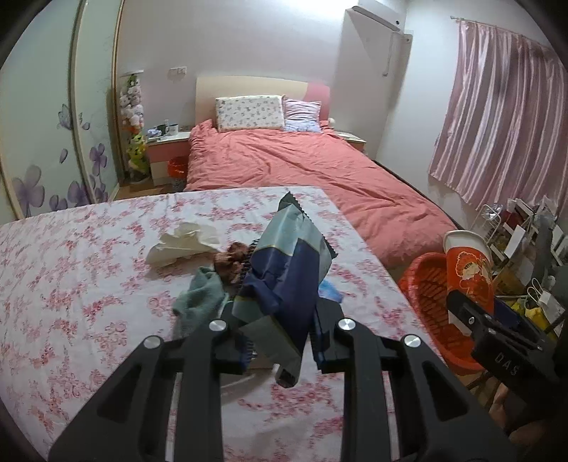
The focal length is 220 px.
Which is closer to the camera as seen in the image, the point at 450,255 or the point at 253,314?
the point at 253,314

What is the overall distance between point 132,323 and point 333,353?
24.4cm

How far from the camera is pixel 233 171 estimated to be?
3.675 feet

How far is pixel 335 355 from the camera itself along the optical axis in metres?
0.065

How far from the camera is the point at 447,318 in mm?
404

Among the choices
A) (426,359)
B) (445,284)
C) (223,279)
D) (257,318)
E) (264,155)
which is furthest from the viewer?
(264,155)

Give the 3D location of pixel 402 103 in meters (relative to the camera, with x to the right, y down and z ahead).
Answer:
(1.634, -1.750, 2.275)

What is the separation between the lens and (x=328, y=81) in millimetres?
2046

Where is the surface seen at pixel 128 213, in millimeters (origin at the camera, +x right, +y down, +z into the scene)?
(-306, -37, 351)

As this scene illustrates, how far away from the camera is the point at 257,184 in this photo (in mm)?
1002

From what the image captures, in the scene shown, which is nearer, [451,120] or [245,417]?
[245,417]

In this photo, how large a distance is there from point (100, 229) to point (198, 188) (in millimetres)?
719

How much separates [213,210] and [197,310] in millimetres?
235

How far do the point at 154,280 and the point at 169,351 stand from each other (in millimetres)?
230

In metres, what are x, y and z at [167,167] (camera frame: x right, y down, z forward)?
(-1.010, -0.564, 1.651)

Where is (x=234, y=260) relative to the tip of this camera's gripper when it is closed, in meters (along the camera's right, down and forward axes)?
(-0.060, 0.001, 0.133)

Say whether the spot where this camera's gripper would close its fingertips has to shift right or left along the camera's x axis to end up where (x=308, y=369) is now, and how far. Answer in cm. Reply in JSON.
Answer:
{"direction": "right", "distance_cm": 2.6}

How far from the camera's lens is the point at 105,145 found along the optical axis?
1352mm

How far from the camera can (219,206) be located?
15.88 inches

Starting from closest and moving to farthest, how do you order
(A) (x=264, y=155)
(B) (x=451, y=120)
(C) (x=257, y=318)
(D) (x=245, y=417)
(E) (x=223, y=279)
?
(C) (x=257, y=318), (D) (x=245, y=417), (E) (x=223, y=279), (A) (x=264, y=155), (B) (x=451, y=120)

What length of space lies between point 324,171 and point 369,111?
191.4 cm

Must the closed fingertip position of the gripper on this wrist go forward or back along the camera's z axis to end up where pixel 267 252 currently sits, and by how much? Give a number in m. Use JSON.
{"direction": "back", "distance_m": 0.043}

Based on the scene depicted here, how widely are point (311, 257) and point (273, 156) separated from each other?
4.549ft

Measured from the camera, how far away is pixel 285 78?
1901 millimetres

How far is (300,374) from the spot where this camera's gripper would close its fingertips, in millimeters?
127

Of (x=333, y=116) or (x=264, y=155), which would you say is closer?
(x=264, y=155)

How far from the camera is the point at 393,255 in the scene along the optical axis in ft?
2.498
